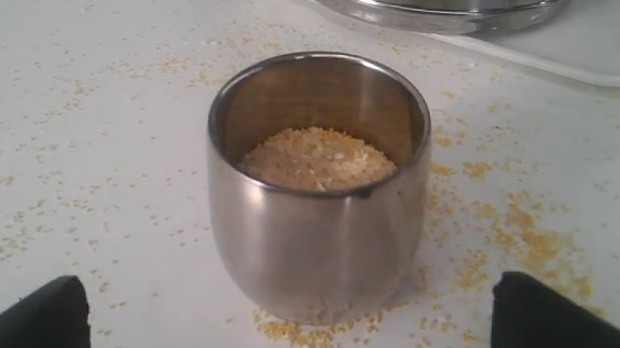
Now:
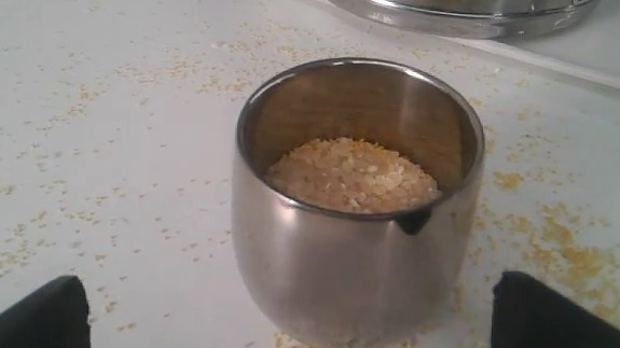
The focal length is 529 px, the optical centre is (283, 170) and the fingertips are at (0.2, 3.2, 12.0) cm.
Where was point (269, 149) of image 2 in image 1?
[241, 138]
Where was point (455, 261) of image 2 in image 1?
[411, 239]
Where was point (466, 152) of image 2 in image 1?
[414, 136]
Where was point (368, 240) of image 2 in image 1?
[328, 217]
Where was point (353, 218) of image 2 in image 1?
[313, 196]
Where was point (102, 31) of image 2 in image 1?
[97, 29]
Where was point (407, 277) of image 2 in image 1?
[365, 252]
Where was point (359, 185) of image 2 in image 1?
[327, 171]
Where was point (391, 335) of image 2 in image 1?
[356, 308]
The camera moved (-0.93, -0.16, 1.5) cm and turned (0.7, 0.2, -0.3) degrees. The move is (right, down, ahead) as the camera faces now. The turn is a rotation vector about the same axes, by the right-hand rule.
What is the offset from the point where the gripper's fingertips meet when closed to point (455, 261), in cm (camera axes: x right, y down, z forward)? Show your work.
Match in image 1: (411, 239)
Lens distortion: small
Without the rotation = (411, 239) rotated by (-0.7, -0.2, 0.3) degrees = (409, 246)
Shift in x = 409 − 455 = -46 px
Pixels from centre = 409 − 283 = 126 px
Depth = (focal length × move right − pixels from centre × move ahead) ÷ shift = (529 × (-0.93) − 126 × 1.5) ÷ (-46) = (-491.97 − 189) ÷ (-46) = -680.97 ÷ (-46) = 14.8 cm
Right of the camera = (x − centre x) × depth ÷ focal length = (455 − 283) × 14.8 ÷ 529 = 4.8 cm
Down from the camera = (y − centre y) × depth ÷ focal length = (261 − 170) × 14.8 ÷ 529 = 2.5 cm
Offset = (right, down, depth) − fingertips = (4.8, 2.5, 14.8) − (0.2, 3.2, 12.0) = (4.6, -0.7, 2.8) cm
Would the fingertips close on that exact spot? no
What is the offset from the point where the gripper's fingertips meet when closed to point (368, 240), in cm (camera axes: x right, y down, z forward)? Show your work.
Match in image 1: (328, 217)
Lens distortion: small
Without the rotation = (328, 217) rotated by (-0.7, -0.2, 0.3) degrees = (326, 224)
Shift in x = 326 − 368 = -42 px
Pixels from centre = 326 − 283 = 43 px
Depth = (focal length × move right − pixels from centre × move ahead) ÷ shift = (529 × (-0.93) − 43 × 1.5) ÷ (-42) = (-491.97 − 64.5) ÷ (-42) = -556.47 ÷ (-42) = 13.2 cm
Right of the camera = (x − centre x) × depth ÷ focal length = (368 − 283) × 13.2 ÷ 529 = 2.1 cm
Down from the camera = (y − centre y) × depth ÷ focal length = (240 − 170) × 13.2 ÷ 529 = 1.7 cm
Offset = (right, down, depth) − fingertips = (2.1, 1.7, 13.2) − (0.2, 3.2, 12.0) = (1.9, -1.5, 1.2) cm
Would the fingertips close on that exact spot? no
